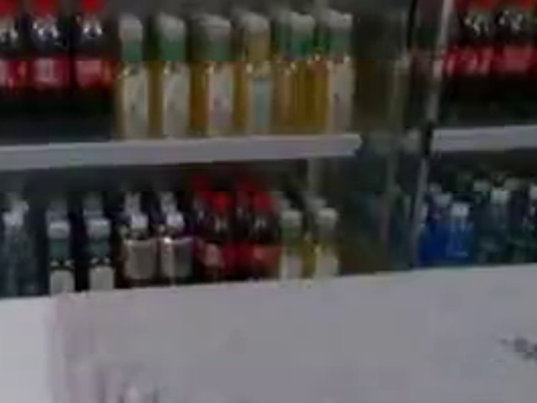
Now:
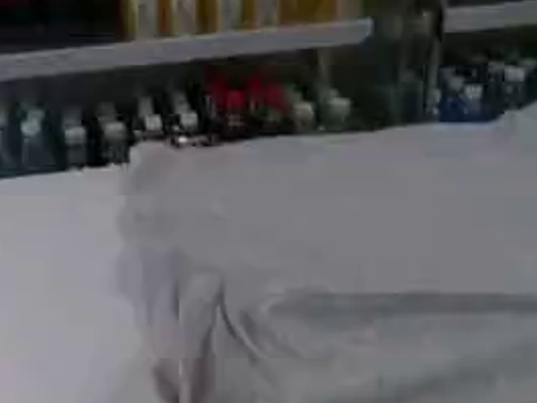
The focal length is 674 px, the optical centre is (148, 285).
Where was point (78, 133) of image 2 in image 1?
[62, 227]
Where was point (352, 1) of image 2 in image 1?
[342, 115]
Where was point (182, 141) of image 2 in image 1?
[167, 242]
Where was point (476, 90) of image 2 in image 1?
[463, 207]
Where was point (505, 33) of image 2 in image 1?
[492, 155]
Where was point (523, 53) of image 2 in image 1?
[509, 175]
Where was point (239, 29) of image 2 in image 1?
[228, 136]
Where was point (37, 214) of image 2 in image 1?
out of view
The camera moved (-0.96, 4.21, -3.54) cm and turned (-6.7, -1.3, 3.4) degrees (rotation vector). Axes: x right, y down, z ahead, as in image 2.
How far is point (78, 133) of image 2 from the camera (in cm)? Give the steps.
Same point in image 1: (62, 227)
Lens distortion: small
With the camera's turn undone = (62, 227) rotated by (6.7, 1.3, -3.4) degrees = (71, 152)
Parallax in y = 152 - 133 = 19 px
Pixels from centre = 152 - 285 = -133 px
Depth = (focal length * move down - pixels from centre * move ahead) / parallax = (674 * 4.21 - (-133) * (-3.54)) / 19 = (2837.54 - 470.82) / 19 = 2366.72 / 19 = 124.6 cm
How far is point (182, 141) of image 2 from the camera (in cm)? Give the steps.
Same point in image 1: (167, 242)
Lens distortion: small
With the camera's turn undone = (167, 242) rotated by (6.7, 1.3, -3.4) degrees = (178, 160)
Parallax in y = 160 - 141 = 19 px
Pixels from centre = 160 - 285 = -125 px
Depth = (focal length * move down - pixels from centre * move ahead) / parallax = (674 * 4.21 - (-125) * (-3.54)) / 19 = (2837.54 - 442.5) / 19 = 2395.04 / 19 = 126.1 cm
